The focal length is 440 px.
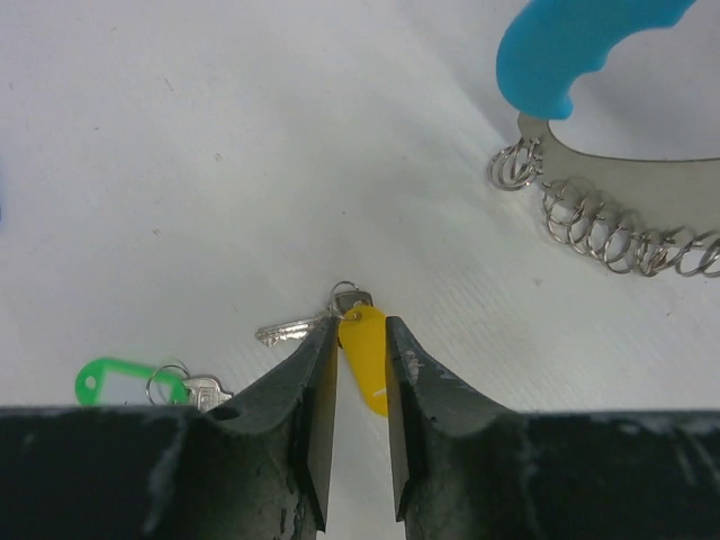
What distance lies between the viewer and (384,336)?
0.604 ft

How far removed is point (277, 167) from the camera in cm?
19.7

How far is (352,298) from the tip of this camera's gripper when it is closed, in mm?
40

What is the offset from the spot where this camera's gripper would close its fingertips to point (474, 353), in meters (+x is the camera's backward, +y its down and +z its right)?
(-0.038, 0.017, 0.048)

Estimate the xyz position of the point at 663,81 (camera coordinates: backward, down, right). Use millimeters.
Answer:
(-205, -89, 140)

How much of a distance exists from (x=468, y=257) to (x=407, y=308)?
35 mm

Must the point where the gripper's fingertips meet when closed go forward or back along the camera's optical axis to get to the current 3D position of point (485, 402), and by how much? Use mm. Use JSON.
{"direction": "back", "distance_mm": 69}

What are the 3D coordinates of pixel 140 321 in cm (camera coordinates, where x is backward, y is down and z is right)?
(-18.7, 2.2, -9.7)

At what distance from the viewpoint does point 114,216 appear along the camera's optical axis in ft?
0.634

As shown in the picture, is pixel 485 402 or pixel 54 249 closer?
pixel 485 402

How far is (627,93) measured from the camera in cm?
20.4

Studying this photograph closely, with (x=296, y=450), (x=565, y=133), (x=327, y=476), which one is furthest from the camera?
(x=565, y=133)

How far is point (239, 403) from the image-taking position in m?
0.080

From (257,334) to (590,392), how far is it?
144 mm

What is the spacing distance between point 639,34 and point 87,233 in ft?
0.895

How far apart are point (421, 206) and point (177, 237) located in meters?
0.108

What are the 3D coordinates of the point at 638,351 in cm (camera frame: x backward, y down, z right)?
(-18.8, 3.6, 11.7)

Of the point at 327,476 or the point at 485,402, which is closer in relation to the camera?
the point at 485,402

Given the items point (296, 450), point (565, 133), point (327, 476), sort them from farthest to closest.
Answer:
point (565, 133), point (327, 476), point (296, 450)

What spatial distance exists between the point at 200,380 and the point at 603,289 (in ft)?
0.583

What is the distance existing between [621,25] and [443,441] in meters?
0.114

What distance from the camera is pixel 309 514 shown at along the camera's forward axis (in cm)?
8.7

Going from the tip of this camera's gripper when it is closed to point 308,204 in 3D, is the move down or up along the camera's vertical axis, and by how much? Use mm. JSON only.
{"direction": "up", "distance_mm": 48}

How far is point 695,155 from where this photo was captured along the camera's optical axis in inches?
7.88

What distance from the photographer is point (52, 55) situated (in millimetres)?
203

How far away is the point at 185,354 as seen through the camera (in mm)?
185
